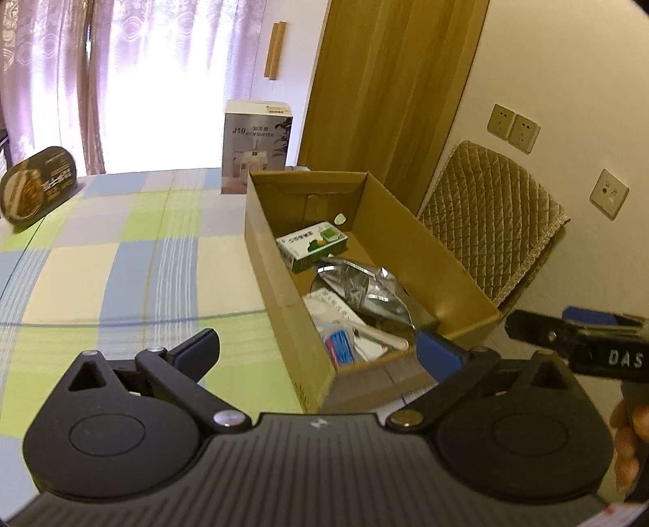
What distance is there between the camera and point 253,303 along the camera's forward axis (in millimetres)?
413

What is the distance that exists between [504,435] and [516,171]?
0.805 meters

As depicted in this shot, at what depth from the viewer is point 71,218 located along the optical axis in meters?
0.452

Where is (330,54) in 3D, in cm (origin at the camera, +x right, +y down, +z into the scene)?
(2.8, -49.0, 60.6)

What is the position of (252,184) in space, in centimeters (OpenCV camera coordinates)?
(-9.1, -10.2, 40.3)

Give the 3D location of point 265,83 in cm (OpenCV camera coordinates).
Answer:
(-20.8, -68.2, 102.4)

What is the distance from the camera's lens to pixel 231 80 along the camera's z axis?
1232 mm

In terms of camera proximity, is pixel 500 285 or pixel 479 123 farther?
pixel 479 123

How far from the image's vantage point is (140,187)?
582mm

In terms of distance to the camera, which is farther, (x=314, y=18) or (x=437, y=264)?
(x=314, y=18)

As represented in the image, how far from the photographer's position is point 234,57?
1156 millimetres

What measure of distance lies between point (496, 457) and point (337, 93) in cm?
78.5

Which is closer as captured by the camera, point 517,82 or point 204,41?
point 517,82

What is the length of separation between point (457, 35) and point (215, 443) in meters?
1.015

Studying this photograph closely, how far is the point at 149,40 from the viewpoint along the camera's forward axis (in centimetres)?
95.1

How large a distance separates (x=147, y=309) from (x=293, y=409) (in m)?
0.234

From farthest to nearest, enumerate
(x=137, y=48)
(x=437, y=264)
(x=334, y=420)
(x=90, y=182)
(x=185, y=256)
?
1. (x=137, y=48)
2. (x=90, y=182)
3. (x=185, y=256)
4. (x=437, y=264)
5. (x=334, y=420)

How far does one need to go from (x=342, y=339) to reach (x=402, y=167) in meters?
0.765

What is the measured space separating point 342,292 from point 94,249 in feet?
1.379

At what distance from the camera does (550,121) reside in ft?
1.800

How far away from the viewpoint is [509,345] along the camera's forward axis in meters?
0.748

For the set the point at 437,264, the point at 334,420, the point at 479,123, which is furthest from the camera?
the point at 479,123

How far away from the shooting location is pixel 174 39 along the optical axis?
996 mm
